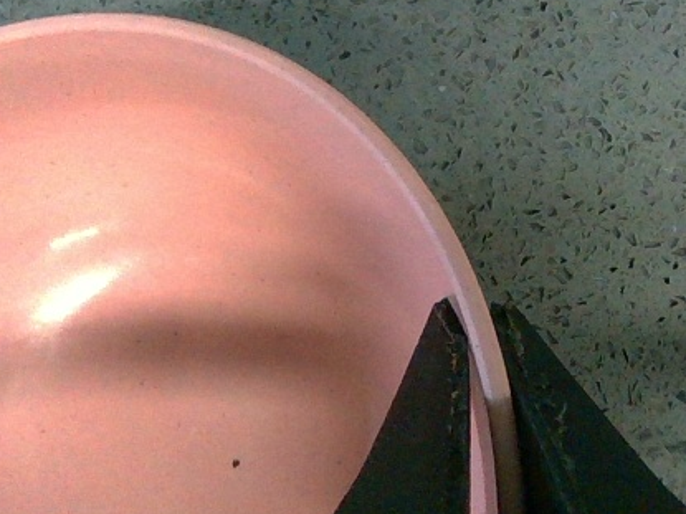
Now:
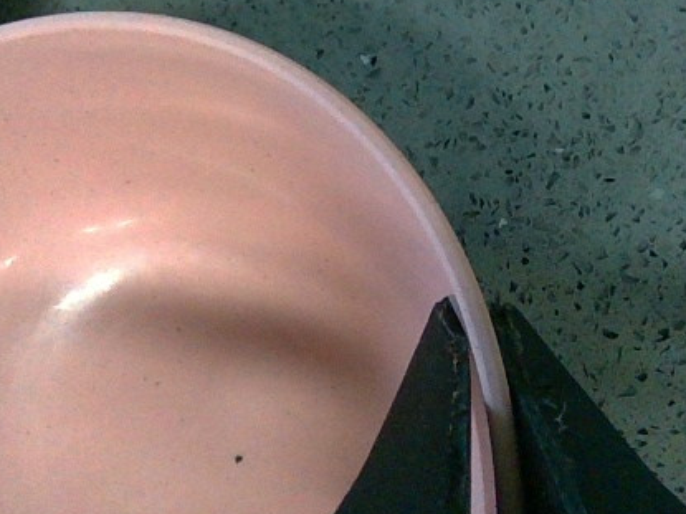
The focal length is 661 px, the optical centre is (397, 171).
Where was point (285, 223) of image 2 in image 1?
moved
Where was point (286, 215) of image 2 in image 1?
moved
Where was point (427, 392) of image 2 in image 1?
on the gripper
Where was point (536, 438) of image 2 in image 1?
on the gripper
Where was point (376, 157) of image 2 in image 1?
moved
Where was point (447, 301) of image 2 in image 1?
on the gripper
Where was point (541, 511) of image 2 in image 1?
on the gripper
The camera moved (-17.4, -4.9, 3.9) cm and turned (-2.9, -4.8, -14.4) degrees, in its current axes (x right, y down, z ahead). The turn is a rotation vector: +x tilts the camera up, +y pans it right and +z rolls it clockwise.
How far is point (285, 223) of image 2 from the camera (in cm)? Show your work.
In image 1: it moved, so can't triangulate
Estimated depth ≈ 12.7 cm
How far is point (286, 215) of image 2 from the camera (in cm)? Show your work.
In image 1: it moved, so can't triangulate
Estimated depth ≈ 12.6 cm
